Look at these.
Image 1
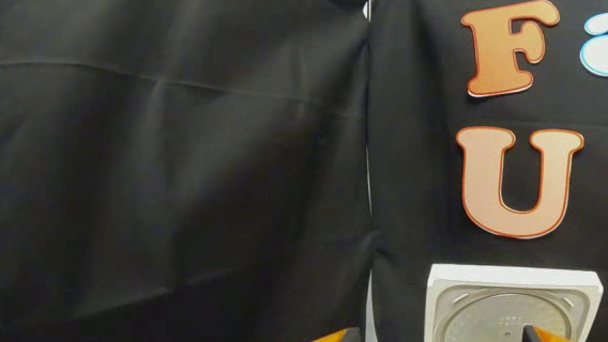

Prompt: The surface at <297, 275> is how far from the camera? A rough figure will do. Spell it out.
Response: Eighty-two centimetres

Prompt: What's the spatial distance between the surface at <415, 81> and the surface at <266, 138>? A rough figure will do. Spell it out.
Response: Fifty centimetres

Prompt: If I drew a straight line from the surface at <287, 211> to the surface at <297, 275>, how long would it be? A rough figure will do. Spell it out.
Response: Eighteen centimetres

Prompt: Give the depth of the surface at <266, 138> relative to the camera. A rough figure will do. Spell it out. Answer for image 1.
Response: Seventy-six centimetres

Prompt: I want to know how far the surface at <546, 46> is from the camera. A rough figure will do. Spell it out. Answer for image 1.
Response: Sixty-six centimetres

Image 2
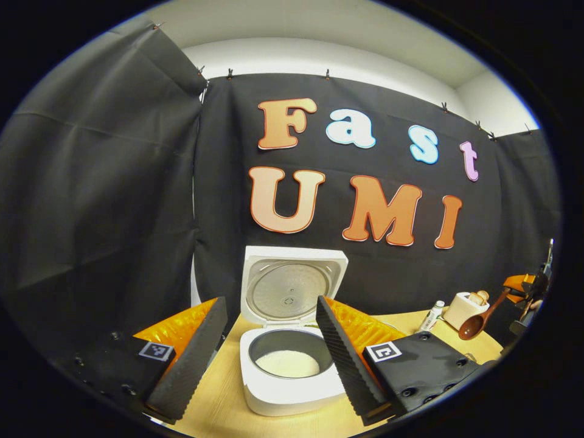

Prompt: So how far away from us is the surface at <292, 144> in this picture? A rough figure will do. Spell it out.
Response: Eighty-two centimetres

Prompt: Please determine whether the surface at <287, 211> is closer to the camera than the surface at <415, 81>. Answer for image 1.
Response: Yes

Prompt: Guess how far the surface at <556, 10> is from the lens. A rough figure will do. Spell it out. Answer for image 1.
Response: Sixty-three centimetres

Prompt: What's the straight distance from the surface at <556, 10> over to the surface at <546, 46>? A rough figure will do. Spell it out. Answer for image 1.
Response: Fourteen centimetres

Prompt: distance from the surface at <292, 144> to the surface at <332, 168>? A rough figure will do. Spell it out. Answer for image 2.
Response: Twenty-two centimetres

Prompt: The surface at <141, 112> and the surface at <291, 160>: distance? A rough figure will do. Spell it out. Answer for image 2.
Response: Sixty-six centimetres

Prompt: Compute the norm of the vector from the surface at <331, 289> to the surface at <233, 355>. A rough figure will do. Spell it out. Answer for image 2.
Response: Thirty-nine centimetres

